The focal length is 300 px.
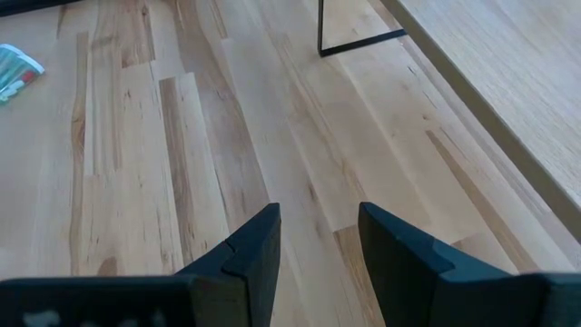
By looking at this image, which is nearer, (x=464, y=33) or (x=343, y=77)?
(x=464, y=33)

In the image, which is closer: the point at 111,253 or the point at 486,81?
the point at 486,81

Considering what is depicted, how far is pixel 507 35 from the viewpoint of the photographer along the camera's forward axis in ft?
0.554

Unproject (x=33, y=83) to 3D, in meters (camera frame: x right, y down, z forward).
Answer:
(-0.336, -0.103, 0.371)

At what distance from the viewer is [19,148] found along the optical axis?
0.322m

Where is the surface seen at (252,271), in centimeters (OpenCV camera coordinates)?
(-0.9, 2.3, 6.3)

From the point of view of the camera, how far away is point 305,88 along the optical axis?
1.152 feet

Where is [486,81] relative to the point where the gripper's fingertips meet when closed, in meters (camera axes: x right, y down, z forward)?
(0.089, -0.062, 0.044)

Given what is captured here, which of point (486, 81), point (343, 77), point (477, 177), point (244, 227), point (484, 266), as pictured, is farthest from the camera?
point (343, 77)

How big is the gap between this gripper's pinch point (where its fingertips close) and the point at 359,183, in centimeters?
18.6

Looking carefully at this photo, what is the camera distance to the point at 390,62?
36.7 cm

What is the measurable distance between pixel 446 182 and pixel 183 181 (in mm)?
259

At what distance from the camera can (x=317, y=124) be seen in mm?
324

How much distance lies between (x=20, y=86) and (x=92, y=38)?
10.9 cm

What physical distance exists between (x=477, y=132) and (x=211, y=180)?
0.926ft

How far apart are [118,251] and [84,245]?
0.110ft

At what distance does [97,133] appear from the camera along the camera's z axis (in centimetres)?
32.9

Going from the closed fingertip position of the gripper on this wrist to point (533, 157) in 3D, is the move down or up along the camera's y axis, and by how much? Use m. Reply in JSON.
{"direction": "up", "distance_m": 0.021}

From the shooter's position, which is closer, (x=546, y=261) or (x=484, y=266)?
(x=484, y=266)

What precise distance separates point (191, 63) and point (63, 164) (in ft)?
0.610

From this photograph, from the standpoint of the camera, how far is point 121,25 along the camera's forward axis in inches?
16.61

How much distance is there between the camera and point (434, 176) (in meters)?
0.288

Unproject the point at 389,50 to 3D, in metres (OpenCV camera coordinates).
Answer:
(0.121, -0.147, 0.379)

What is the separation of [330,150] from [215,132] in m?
0.128

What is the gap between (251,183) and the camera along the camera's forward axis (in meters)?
0.292

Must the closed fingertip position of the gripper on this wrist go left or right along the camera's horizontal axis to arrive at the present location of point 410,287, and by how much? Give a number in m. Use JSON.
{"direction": "right", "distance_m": 0.017}

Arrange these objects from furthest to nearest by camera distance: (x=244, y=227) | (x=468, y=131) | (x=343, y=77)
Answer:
(x=343, y=77), (x=468, y=131), (x=244, y=227)
